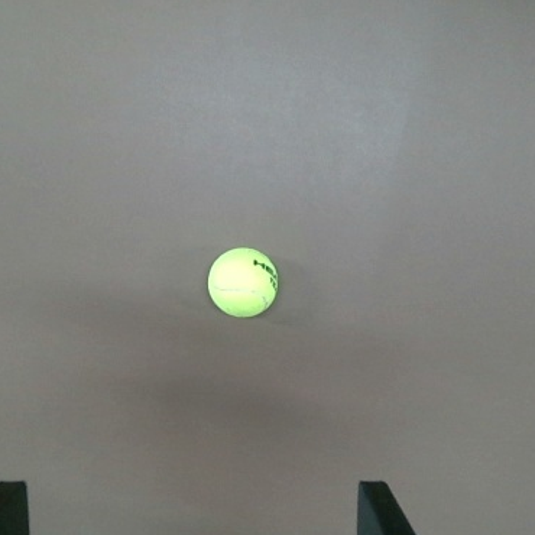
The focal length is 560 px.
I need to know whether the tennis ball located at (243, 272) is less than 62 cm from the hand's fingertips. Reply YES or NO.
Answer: YES
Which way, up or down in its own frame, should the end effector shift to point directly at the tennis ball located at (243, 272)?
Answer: up
